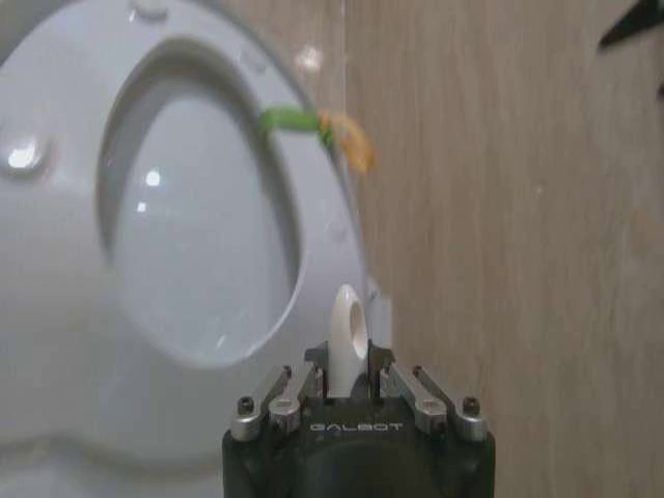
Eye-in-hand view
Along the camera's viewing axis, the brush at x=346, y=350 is 7.3 in out.
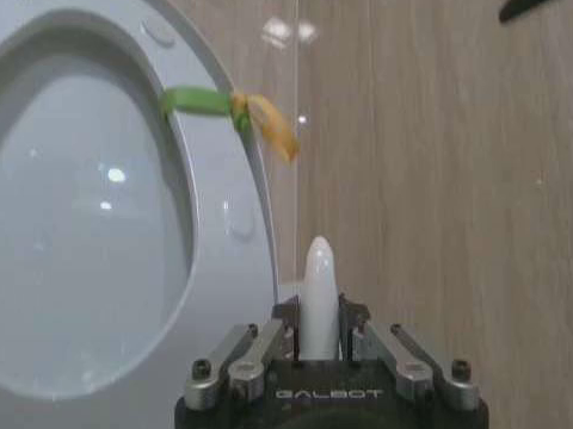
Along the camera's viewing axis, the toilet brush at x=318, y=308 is 7.5 in out.
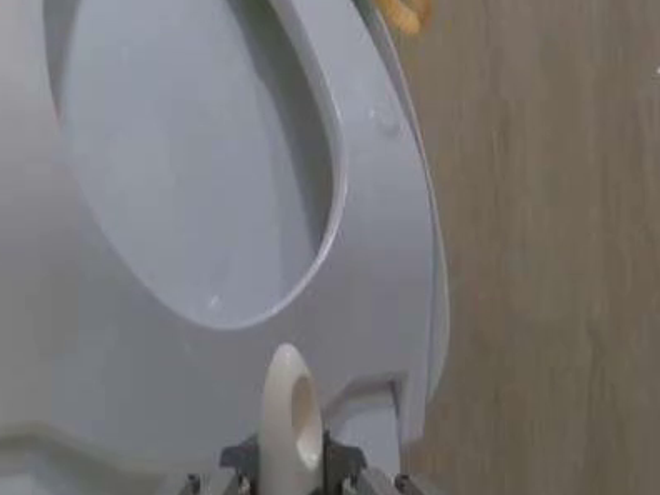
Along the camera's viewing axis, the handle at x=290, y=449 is 6.9 in out.
